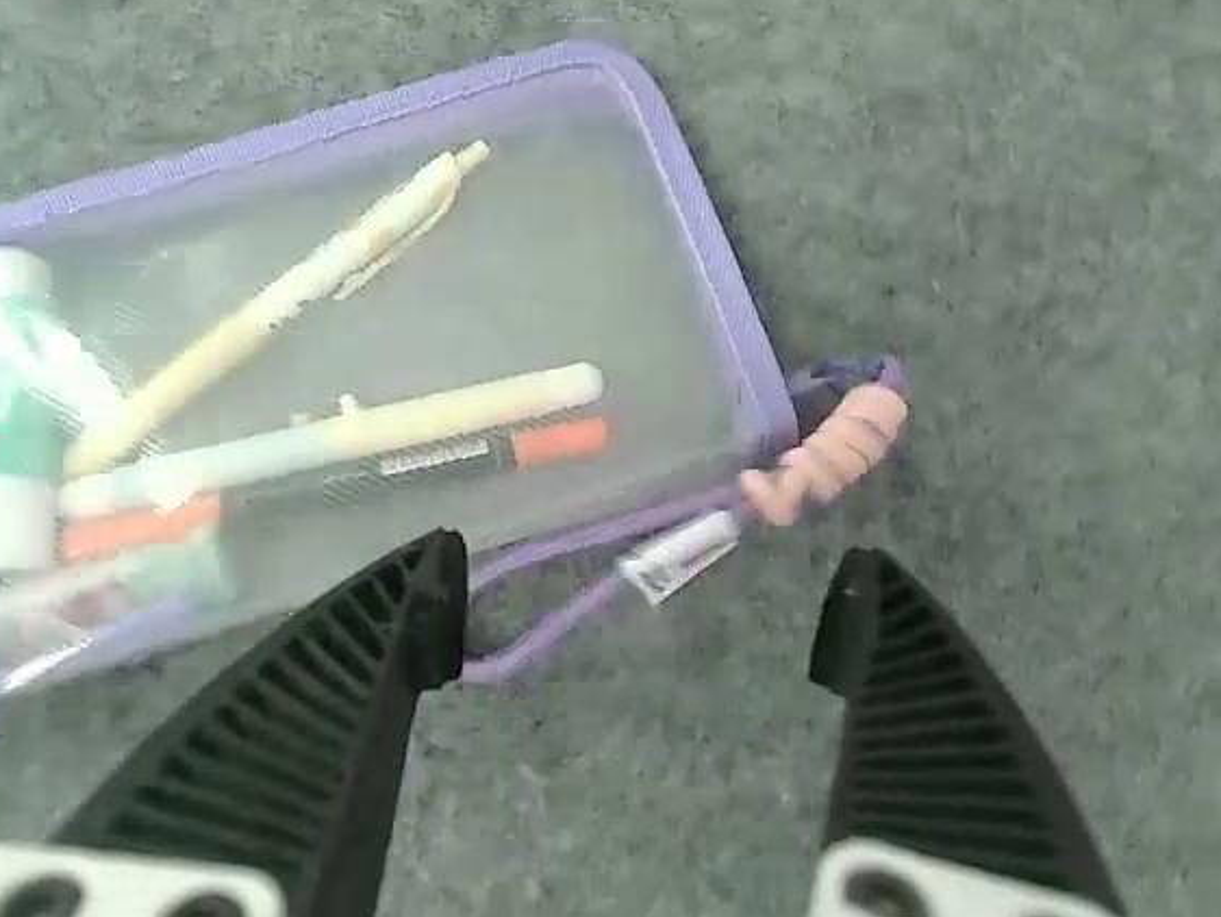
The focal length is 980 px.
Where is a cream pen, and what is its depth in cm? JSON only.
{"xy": [272, 307], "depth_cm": 26.9}
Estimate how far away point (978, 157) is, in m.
0.288
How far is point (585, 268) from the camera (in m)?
0.275
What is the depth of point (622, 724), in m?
0.251
